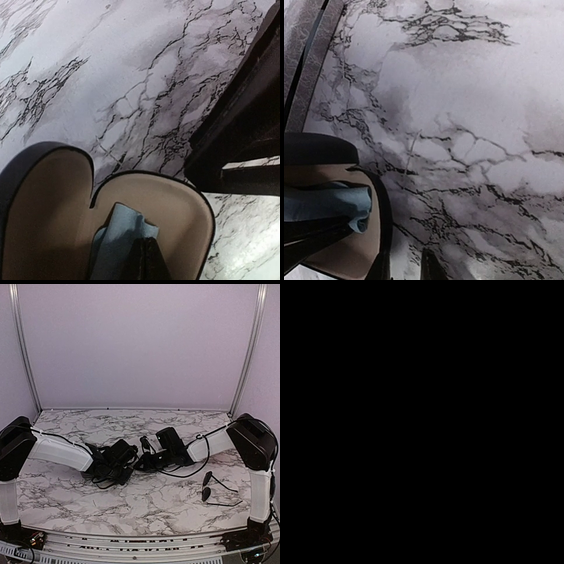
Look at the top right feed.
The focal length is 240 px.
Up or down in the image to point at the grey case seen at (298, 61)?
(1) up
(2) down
(1)
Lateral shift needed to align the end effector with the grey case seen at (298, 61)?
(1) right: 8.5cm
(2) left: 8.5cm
(2)
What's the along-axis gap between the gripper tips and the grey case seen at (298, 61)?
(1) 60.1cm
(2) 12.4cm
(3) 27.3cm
(2)
